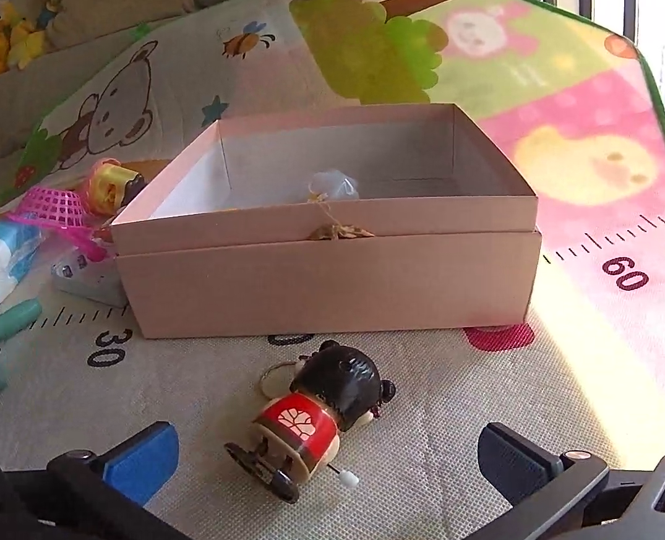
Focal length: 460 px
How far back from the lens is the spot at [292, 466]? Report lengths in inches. About 5.7 inches from the camera.
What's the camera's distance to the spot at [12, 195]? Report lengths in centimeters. 71.2 centimeters from the camera.
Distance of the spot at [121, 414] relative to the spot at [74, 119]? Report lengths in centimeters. Somewhere around 77.8 centimeters.
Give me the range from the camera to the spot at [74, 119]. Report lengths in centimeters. Looks like 75.4 centimeters.
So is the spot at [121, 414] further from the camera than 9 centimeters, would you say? yes
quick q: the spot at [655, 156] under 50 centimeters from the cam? yes
